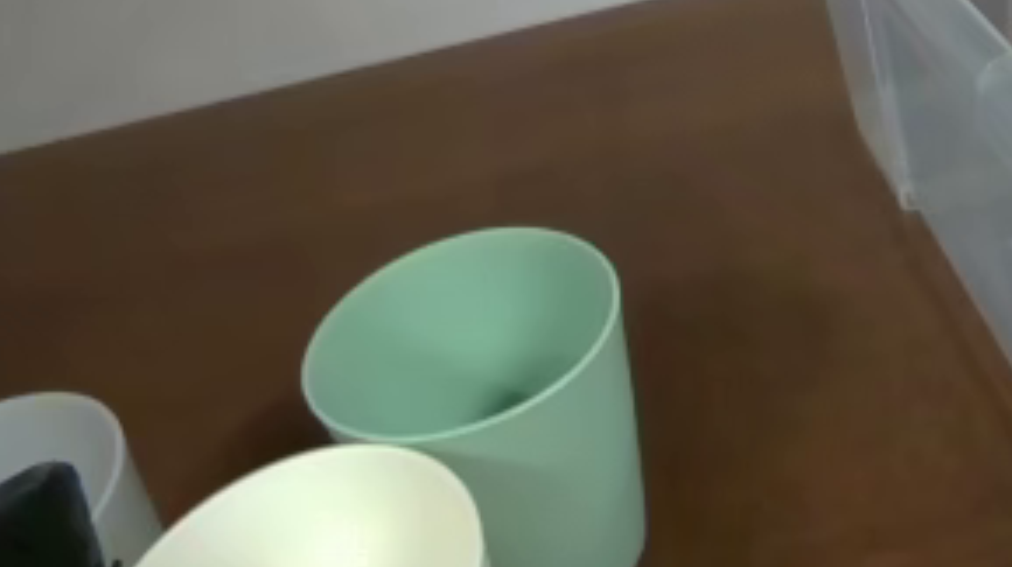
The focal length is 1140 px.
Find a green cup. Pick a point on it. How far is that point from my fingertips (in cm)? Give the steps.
Where the fingertips would meet: at (641, 522), depth ≈ 9.5 cm
Green cup: at (467, 348), depth ≈ 32.0 cm
Ahead = object depth - fingertip depth = 32.0 - 9.5 = 22.5 cm
Right of the fingertips ≈ -5.1 cm
Down from the fingertips ≈ 3.0 cm
Straight-line distance = √(ahead² + right² + down²) = √(22.5² + (-5.1)² + 3.0²) = 23.3 cm
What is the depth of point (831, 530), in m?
0.305
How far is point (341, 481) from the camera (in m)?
0.246
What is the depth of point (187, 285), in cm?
48.1
